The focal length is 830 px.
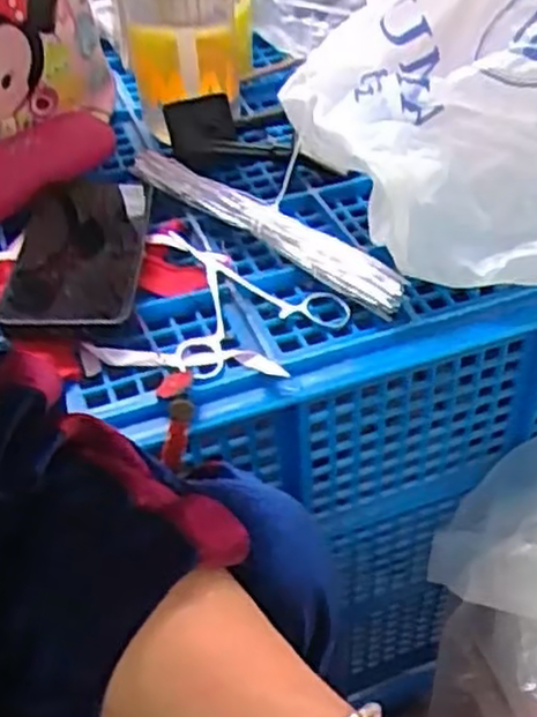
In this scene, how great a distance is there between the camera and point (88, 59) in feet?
2.244

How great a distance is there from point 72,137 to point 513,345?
0.345 m

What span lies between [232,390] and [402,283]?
12.4 centimetres

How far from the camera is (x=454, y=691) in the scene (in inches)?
21.53

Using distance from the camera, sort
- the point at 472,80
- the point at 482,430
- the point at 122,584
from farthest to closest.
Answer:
the point at 482,430 > the point at 472,80 > the point at 122,584

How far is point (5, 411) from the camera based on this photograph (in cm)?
35.6

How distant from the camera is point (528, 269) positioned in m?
0.514

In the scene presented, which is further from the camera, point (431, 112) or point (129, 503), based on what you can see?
point (431, 112)

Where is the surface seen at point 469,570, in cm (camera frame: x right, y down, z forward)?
(13.4, 14.2, 53.4)

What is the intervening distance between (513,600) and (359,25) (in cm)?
42.1

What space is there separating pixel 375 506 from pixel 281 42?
1.353 ft

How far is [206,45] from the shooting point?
26.19 inches

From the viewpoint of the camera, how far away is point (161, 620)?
306mm

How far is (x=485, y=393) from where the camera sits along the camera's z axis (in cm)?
56.4

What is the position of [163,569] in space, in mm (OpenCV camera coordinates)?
(-42, 85, 331)

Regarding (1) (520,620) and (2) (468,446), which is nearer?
(1) (520,620)

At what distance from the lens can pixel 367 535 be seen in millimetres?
619

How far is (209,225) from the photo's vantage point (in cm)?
60.3

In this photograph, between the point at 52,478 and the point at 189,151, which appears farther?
the point at 189,151

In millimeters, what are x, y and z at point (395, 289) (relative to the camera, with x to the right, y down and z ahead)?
(77, -41, 505)

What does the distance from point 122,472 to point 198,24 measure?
1.355ft

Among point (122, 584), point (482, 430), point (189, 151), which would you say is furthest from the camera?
point (189, 151)
